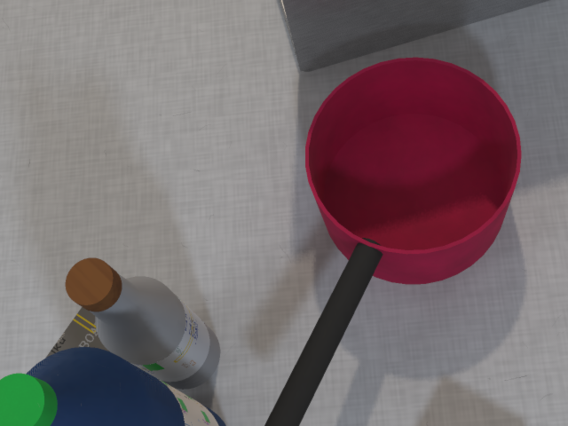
est. distance the bottle near <145, 324> to pixel <332, 425> (cm) = 20.4
the bottle near <145, 324> z distance from camera (cm) = 57.8
sensor-to-pot near <402, 190> distance (cm) = 75.6
direct distance pixel <321, 59>–the pot near <402, 190> (cm) = 14.7
more remote of pixel <389, 370> and pixel <144, 66> = pixel <144, 66>
distance from camera to pixel <321, 59> (cm) = 79.6
estimated 3D distance, pixel <369, 21> to pixel <368, 287> (cm) = 23.3
pixel <369, 21> depth estimate (cm) = 74.7
